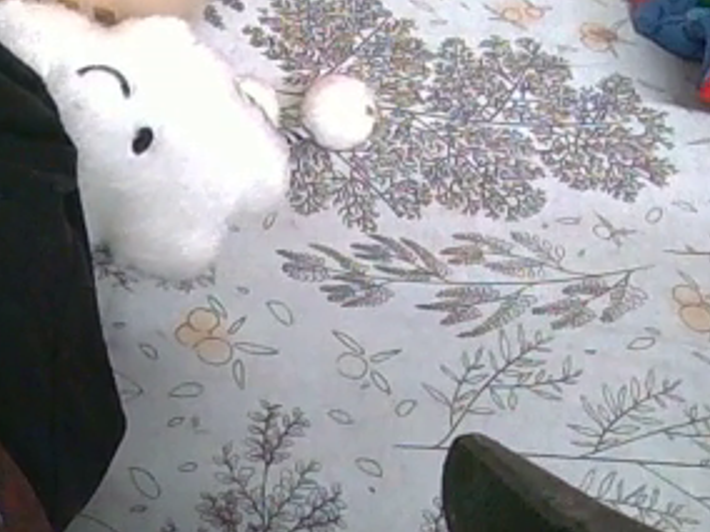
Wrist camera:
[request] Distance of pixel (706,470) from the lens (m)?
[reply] 0.288 metres from the camera.
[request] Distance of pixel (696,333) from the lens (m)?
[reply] 0.313 metres from the camera.
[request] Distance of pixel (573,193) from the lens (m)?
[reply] 0.338 metres from the camera.
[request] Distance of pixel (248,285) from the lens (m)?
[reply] 0.297 metres from the camera.
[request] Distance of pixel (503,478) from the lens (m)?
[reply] 0.129 metres from the camera.
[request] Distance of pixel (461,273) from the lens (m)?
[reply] 0.313 metres from the camera.
